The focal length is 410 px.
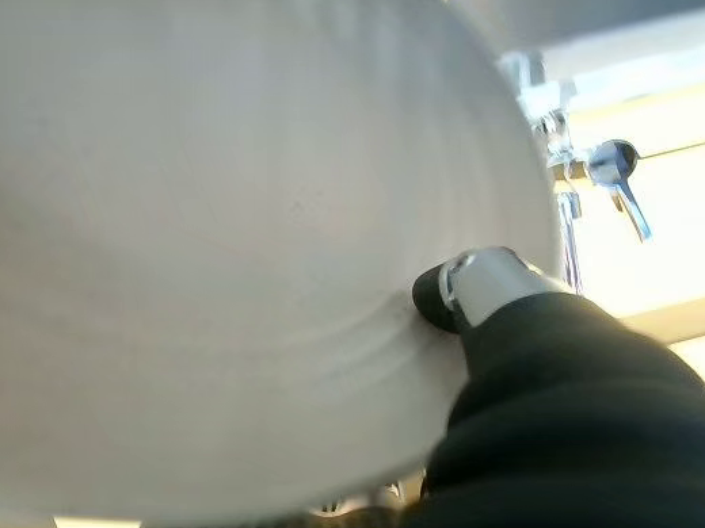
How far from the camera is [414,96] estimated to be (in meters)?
0.143

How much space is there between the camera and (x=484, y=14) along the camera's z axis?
34.2cm

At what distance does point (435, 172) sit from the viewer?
137 mm

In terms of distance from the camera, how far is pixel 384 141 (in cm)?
13.9

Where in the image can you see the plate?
(170, 236)

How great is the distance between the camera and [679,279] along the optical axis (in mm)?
570
